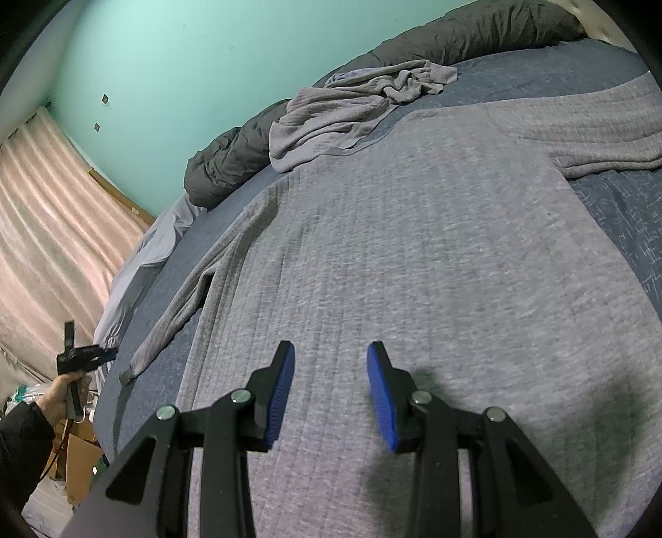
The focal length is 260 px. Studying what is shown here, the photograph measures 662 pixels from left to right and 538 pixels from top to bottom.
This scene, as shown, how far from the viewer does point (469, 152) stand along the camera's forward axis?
20.8cm

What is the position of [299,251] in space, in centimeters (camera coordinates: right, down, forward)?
(-3.6, -3.8, 29.4)

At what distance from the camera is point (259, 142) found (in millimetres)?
744

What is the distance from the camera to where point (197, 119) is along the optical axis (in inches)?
39.49

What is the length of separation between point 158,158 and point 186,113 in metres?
0.408

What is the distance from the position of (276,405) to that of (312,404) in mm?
97

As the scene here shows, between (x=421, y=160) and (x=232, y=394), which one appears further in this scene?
(x=421, y=160)

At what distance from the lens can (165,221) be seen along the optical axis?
1.194 metres

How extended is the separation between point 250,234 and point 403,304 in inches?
10.94

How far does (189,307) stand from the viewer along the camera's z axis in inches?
15.32

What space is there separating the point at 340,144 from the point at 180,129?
1190mm

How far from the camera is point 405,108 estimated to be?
448mm

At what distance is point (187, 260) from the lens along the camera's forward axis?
27.56 inches

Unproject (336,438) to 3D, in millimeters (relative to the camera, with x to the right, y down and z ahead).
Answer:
(4, 96, 139)

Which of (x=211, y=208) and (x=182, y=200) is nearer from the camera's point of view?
(x=211, y=208)

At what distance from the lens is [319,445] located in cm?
14.1

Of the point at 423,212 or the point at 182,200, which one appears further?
the point at 182,200

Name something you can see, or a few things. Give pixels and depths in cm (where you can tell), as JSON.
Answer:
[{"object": "pink curtain", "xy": [45, 198]}, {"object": "bed", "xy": [621, 223]}, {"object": "dark rolled duvet", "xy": [232, 162], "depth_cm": 82.0}, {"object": "grey knit sweater", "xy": [413, 269], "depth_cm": 18.3}, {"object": "green wall", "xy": [186, 62]}]
